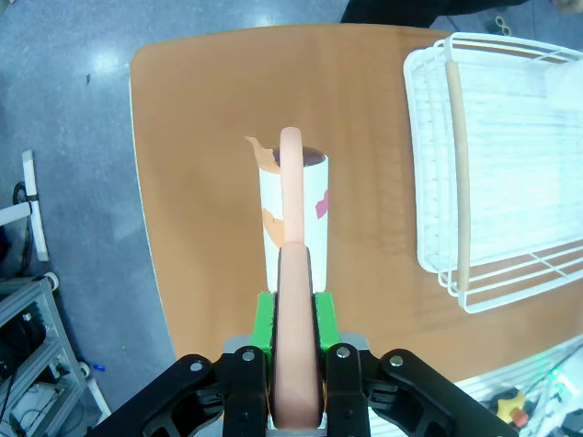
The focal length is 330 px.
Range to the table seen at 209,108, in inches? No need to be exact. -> 16 inches
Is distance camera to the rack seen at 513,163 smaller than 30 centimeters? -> no
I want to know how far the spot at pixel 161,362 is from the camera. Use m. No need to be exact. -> 1.34 meters
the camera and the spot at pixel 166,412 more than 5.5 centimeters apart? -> yes
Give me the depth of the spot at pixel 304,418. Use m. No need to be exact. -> 0.09 meters
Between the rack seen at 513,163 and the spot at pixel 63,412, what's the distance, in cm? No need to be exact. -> 175 centimeters
